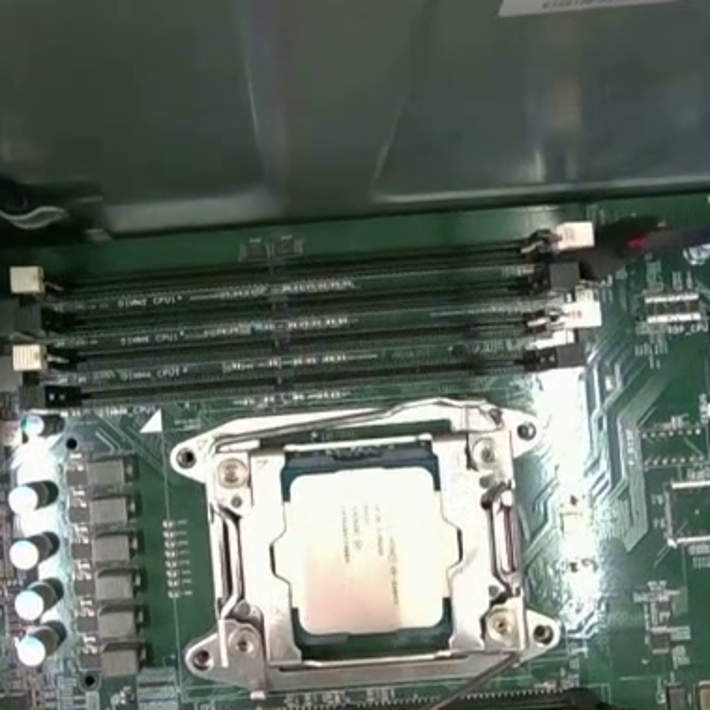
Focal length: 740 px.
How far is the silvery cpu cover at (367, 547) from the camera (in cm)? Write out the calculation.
Real size ~ 8.3 cm
Opposite edges: (212, 563), (518, 532)
Size in the image = sqrt((518 - 212)**2 + (563 - 532)**2) = 308 px
Depth = focal length * real size / size in the image = 740 * 8.3 / 308 = 19.9 cm
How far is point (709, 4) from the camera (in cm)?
11.0
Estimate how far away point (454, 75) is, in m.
0.130
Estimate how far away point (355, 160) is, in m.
0.171
